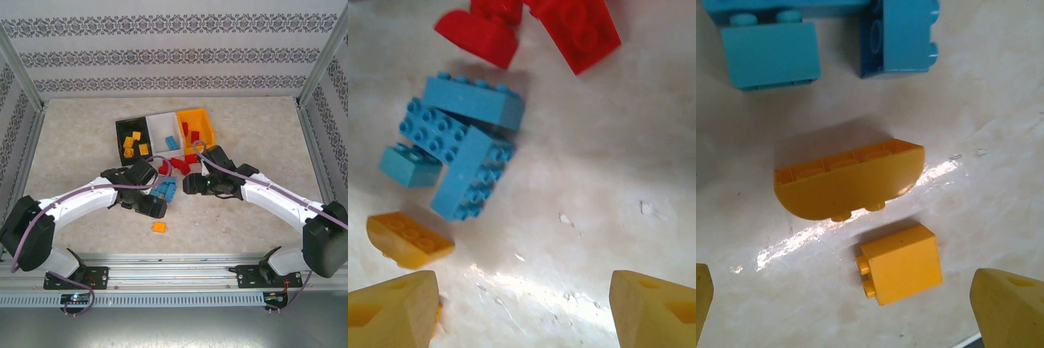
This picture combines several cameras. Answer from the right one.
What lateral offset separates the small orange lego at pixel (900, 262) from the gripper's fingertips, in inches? 1.2 inches to the right
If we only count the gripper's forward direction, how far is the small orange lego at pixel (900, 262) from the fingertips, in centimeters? Approx. 4.5 centimeters
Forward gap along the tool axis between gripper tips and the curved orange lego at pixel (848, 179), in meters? Approx. 0.033 meters
